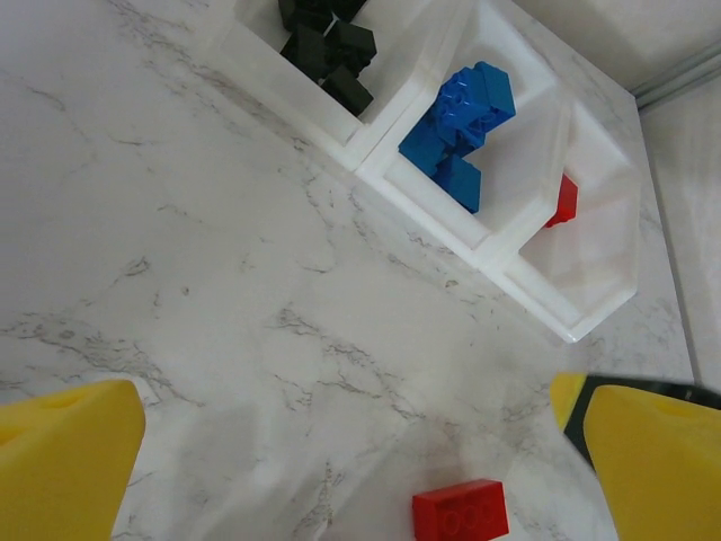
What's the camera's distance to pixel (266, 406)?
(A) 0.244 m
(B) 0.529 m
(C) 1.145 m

A

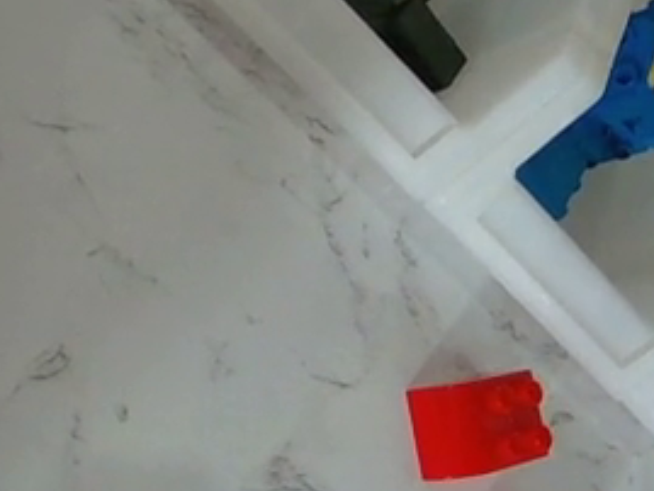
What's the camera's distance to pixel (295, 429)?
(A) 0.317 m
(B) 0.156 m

A

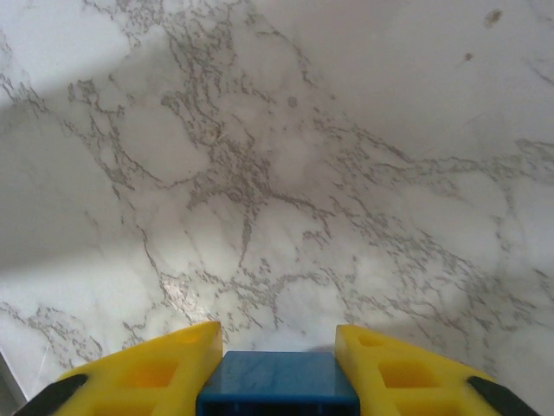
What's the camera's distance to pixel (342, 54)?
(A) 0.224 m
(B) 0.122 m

B

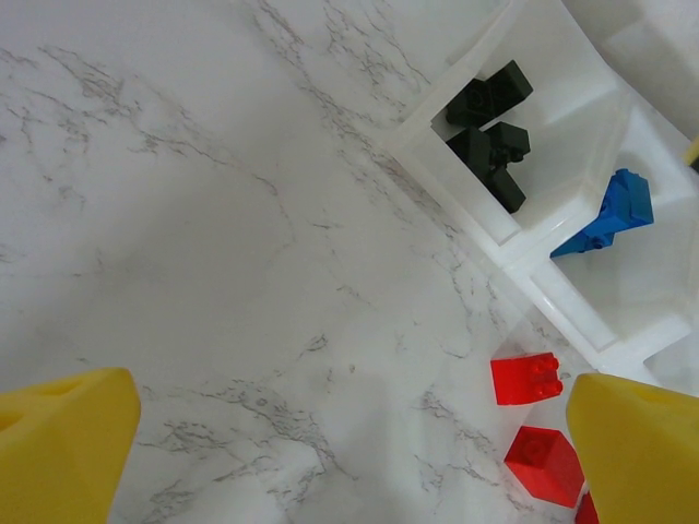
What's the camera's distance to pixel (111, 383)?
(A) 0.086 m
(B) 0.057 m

A

